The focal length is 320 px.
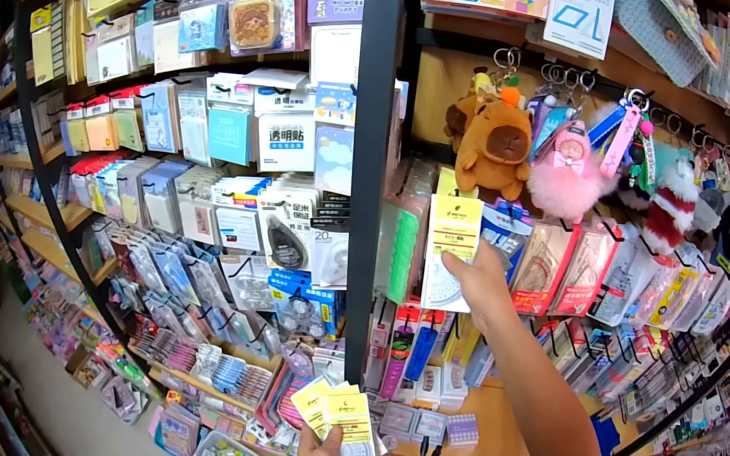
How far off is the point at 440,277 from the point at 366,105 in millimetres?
221

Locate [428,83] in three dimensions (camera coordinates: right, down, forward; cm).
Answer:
(11.0, -25.7, 52.3)

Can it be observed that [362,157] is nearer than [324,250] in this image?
Yes

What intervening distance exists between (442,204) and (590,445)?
33.6cm

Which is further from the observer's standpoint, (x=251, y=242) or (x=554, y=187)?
(x=251, y=242)

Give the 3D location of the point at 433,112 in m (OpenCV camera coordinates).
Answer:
(0.122, -0.209, 0.547)

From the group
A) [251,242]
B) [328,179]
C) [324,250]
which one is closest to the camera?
[328,179]

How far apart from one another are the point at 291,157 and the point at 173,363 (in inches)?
34.42

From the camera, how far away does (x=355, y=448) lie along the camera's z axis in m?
0.374

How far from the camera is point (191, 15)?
31.6cm

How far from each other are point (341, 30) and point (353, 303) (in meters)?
0.344

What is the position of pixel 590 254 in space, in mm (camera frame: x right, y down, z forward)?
(361, 37, 423)

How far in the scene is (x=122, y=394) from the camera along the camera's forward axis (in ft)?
3.968

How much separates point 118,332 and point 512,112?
138.7cm

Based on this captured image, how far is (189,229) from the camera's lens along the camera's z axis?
0.560 metres

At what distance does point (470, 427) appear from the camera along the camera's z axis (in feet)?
2.423

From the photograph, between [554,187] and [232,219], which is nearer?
[554,187]

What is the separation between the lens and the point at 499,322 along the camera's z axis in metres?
0.292

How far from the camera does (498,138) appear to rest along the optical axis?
319mm

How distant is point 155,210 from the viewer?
55.5 centimetres

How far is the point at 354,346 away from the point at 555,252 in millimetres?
344

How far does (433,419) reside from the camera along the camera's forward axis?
807 mm

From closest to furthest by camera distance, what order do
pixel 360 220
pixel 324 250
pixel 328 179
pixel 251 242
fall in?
pixel 360 220 < pixel 328 179 < pixel 324 250 < pixel 251 242
